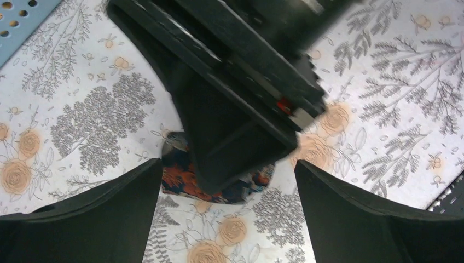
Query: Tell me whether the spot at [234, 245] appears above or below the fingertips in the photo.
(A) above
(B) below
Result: (B)
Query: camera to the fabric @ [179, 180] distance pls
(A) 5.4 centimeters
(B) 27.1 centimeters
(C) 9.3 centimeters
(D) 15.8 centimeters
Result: (D)
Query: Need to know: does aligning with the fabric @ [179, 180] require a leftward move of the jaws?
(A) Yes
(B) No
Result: (A)
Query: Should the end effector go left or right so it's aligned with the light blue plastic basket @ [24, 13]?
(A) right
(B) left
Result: (B)
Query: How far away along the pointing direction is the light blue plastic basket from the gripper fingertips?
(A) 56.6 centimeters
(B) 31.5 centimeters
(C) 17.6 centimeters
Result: (C)
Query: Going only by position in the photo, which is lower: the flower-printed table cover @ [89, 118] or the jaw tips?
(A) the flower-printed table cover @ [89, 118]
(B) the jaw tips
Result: (B)
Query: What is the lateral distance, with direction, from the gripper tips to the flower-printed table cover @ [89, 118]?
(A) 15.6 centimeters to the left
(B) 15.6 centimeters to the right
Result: (A)
